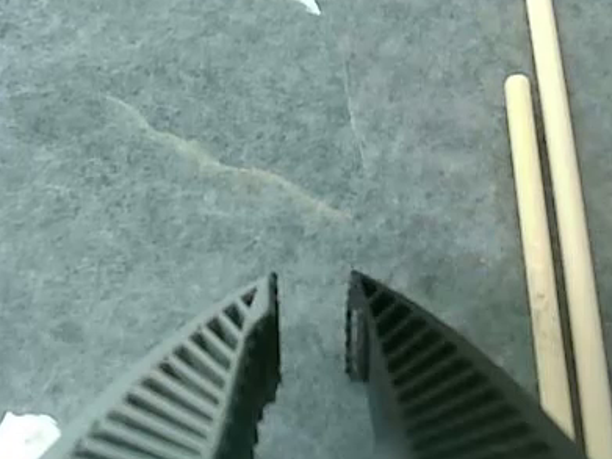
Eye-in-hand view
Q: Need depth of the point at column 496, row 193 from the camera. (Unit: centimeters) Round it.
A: roughly 16 cm
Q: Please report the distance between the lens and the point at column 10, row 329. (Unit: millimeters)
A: roughly 161 mm
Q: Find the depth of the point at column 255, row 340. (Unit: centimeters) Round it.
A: roughly 11 cm
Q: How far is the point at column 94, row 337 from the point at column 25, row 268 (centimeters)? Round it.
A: roughly 2 cm
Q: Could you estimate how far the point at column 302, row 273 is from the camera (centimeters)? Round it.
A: roughly 16 cm
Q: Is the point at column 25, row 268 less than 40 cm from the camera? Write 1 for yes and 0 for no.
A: 1
